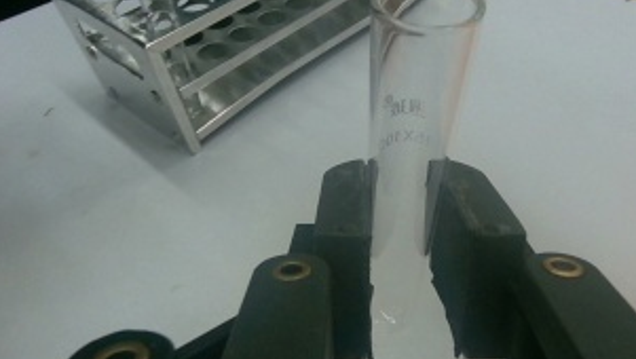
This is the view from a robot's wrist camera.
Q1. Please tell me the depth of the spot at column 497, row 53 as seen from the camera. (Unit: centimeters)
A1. 32.0 cm

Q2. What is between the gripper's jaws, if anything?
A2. A clear glass test tube is between the jaws.

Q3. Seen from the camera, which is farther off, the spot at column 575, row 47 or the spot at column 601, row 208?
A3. the spot at column 575, row 47

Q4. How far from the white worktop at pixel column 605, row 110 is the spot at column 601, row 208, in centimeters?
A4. 8.1 cm

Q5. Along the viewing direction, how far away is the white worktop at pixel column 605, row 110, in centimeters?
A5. 26.8 cm

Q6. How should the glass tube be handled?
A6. Grip it gently, because glass can crack if squeezed too hard.

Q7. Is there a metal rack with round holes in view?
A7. Yes, there is.

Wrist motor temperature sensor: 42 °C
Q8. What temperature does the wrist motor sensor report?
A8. 42 °C

